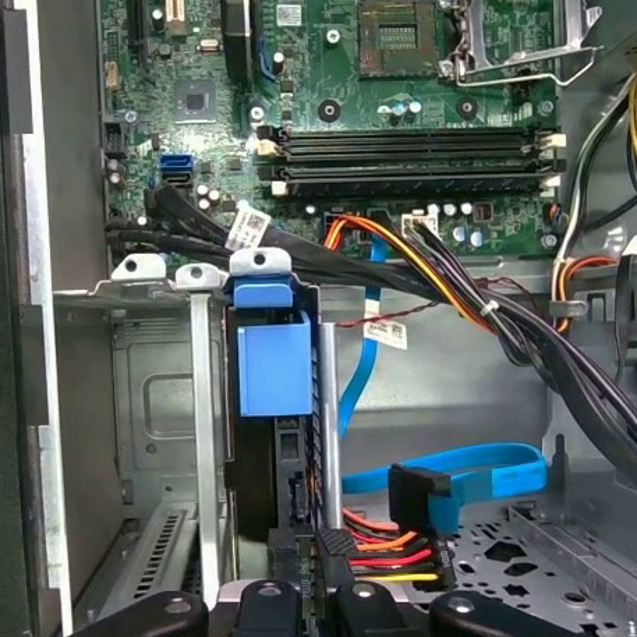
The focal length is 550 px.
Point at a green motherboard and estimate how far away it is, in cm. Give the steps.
Pixel: (338, 66)
Edge pixels: (103, 128), (551, 128)
Size in the image = 551 - 103 = 448 px
True size ≈ 24.0 cm
Distance = focal length · true size / size in the image = 550 · 24.0 / 448 = 29.5 cm
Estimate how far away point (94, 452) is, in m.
0.251
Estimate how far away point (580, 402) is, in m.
0.208
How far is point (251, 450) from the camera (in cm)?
16.4
